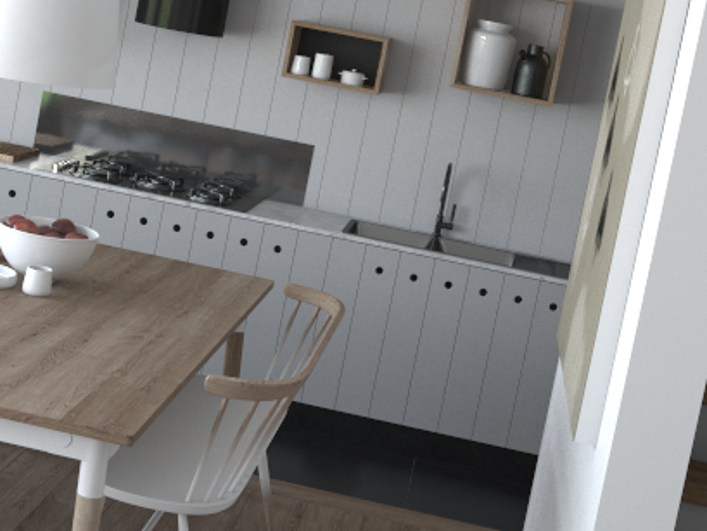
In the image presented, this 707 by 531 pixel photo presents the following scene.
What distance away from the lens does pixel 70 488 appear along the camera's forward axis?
5.15m

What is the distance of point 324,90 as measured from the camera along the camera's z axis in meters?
7.16

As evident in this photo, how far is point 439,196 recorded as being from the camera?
718cm

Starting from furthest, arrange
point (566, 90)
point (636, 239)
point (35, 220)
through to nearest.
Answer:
point (566, 90) > point (35, 220) > point (636, 239)

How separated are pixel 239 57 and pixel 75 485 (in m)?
2.65

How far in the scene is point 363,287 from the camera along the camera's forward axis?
671 cm

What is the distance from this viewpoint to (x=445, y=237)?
716 centimetres

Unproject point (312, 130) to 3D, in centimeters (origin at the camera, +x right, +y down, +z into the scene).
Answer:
(-20, -64, 720)

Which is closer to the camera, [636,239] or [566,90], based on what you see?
[636,239]

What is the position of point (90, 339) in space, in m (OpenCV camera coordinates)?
(-0.70, 0.20, 4.10)

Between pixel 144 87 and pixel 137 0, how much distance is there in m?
0.41

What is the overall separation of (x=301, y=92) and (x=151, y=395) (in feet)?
12.0

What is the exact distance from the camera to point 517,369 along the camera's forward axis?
22.0 ft

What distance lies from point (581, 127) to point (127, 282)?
291 cm

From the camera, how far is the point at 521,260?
22.8 ft

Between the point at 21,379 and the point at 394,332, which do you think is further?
the point at 394,332

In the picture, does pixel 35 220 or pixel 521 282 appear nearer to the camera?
pixel 35 220

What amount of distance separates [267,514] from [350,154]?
2484 mm

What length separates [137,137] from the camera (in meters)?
7.28

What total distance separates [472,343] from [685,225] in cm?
328

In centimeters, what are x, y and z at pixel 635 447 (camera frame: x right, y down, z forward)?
(64, 41, 354)

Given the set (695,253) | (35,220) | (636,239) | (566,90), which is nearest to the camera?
(695,253)

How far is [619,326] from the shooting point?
3.81 m
